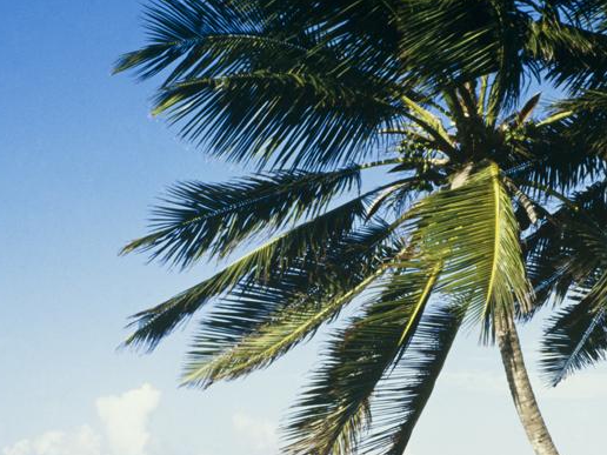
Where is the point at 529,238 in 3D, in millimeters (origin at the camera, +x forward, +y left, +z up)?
(12104, -2721, -129)

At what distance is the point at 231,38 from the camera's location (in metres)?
10.5

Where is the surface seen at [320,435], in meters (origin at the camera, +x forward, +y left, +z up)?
(9.72, -0.17, -2.03)

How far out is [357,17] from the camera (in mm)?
10232

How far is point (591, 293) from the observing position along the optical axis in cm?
1201

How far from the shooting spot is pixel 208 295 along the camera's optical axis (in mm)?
11192

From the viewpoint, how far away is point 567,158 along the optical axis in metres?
10.9

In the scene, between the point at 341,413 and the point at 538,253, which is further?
the point at 538,253

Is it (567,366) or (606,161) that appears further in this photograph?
(567,366)

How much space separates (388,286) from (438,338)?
96cm

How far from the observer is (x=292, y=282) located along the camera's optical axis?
11.2 meters

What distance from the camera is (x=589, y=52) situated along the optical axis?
1032 centimetres

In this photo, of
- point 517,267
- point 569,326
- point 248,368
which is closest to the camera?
point 517,267

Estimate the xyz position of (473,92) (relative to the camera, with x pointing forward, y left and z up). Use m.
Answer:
(10.86, -1.82, 1.45)

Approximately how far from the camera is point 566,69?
10742 millimetres

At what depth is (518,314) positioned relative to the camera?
12587mm

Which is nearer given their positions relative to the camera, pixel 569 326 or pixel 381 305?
pixel 381 305

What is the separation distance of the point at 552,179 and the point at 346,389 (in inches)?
134

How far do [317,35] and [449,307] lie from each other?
10.2ft

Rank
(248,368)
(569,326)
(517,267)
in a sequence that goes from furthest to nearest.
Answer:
(569,326) → (248,368) → (517,267)

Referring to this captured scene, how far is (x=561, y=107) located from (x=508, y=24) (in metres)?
1.68

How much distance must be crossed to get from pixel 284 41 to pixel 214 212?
2.13 metres

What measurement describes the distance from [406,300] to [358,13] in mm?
2943
